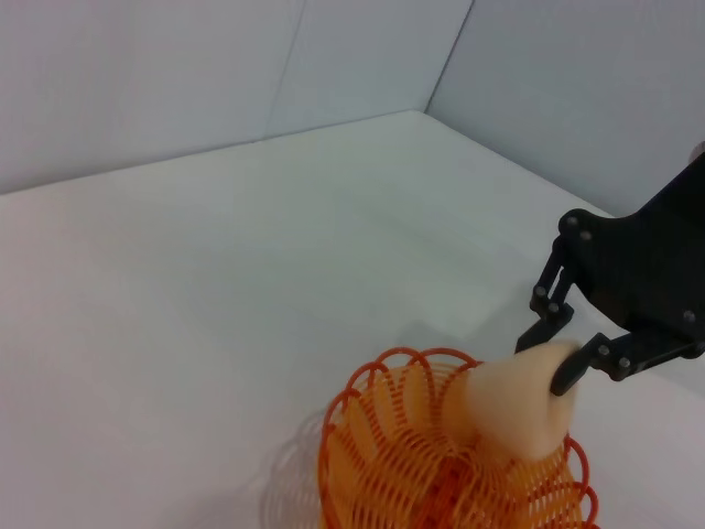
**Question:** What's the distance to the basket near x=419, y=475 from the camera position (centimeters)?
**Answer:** 35.0

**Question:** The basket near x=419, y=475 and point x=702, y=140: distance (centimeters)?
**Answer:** 68.2

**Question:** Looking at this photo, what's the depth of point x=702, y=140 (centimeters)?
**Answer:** 83.4

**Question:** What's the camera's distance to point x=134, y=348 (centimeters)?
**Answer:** 37.7

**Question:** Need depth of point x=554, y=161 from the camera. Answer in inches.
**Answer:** 36.6

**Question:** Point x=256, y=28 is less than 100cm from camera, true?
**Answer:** yep

